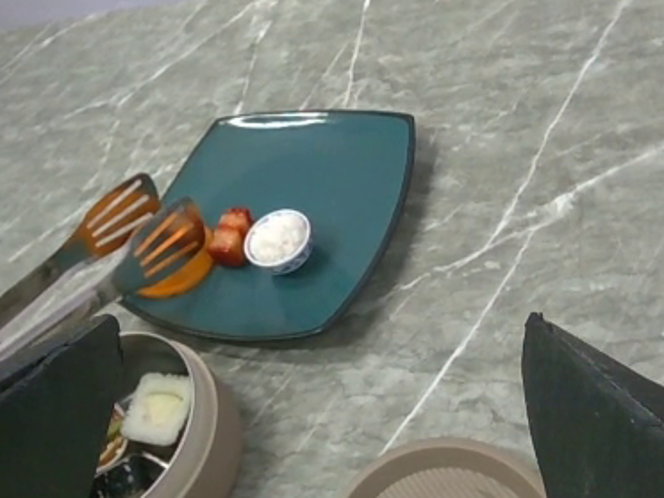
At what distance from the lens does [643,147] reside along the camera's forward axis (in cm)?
40.7

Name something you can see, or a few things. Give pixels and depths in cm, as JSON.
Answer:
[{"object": "little white cup", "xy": [281, 240], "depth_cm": 42.1}, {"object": "teal plate", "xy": [329, 181], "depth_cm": 46.7}]

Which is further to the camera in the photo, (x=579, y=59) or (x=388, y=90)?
(x=388, y=90)

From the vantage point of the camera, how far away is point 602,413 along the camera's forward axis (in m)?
0.101

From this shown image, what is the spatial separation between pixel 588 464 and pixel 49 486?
87 mm

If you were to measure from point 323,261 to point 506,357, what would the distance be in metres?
0.126

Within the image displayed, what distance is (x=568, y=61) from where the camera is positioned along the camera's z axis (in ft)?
1.551

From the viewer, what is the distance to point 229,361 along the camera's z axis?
424 millimetres

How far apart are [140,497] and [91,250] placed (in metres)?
0.121

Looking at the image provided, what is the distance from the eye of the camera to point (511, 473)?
30.4cm

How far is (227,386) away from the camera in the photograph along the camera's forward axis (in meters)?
0.413

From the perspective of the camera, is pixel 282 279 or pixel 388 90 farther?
pixel 388 90

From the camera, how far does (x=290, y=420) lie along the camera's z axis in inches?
15.11

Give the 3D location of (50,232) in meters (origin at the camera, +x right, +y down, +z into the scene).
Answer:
(-0.228, -0.013, 0.572)

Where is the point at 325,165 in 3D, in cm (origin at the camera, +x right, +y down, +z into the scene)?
(-0.4, -5.7, 47.7)

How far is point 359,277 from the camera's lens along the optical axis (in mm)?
399

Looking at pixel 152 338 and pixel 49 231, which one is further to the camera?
pixel 49 231

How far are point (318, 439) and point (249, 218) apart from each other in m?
0.154
